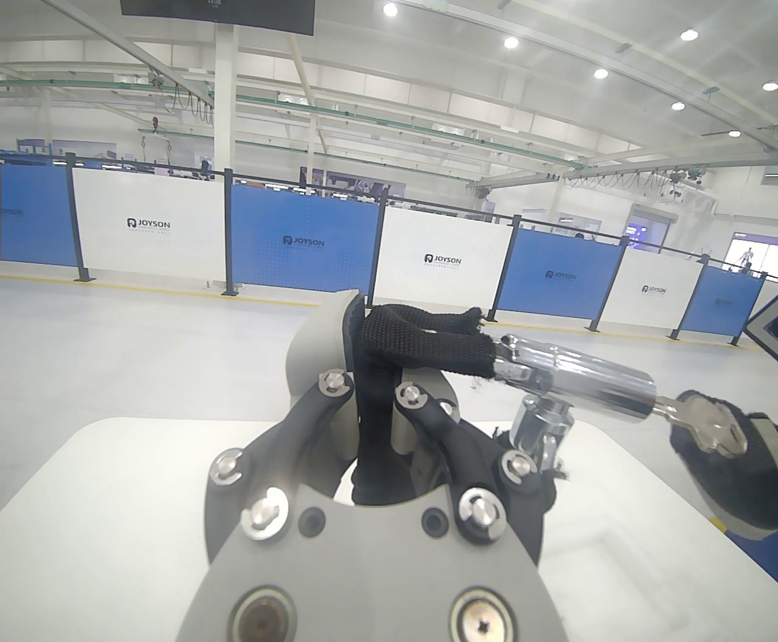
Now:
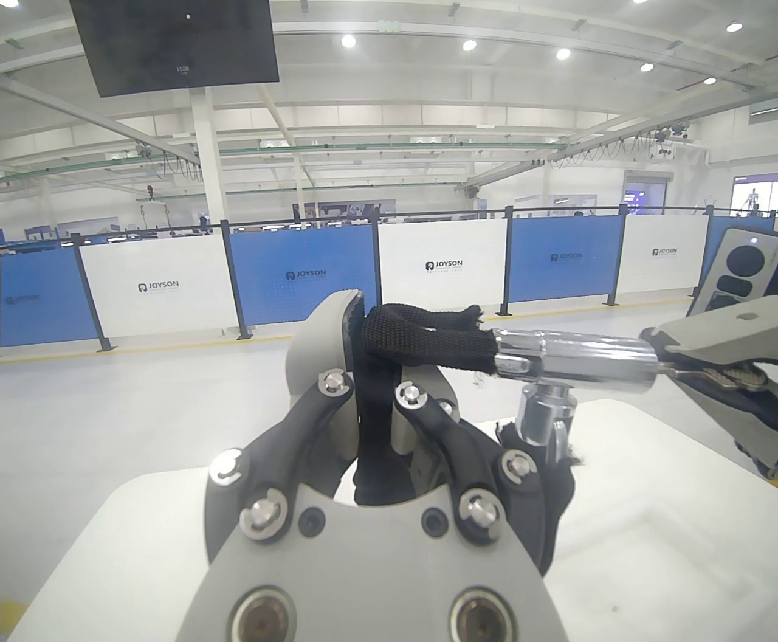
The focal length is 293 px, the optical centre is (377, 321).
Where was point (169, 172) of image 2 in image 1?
[178, 107]
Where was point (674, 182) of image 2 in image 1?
[677, 224]
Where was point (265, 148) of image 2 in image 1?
[283, 102]
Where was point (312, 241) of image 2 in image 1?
[316, 209]
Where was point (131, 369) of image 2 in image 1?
[107, 305]
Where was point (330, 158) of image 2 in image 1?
[348, 128]
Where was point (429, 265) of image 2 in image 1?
[428, 257]
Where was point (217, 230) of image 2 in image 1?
[220, 177]
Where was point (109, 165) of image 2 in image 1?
[116, 88]
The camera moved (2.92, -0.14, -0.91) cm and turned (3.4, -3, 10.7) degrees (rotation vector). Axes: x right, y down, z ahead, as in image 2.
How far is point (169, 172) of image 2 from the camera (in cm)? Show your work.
Same point in image 1: (178, 107)
Lens distortion: too large to triangulate
Depth ≈ 508.4 cm
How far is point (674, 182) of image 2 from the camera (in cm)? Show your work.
Same point in image 1: (677, 224)
Lens distortion: too large to triangulate
Depth ≈ 518.0 cm
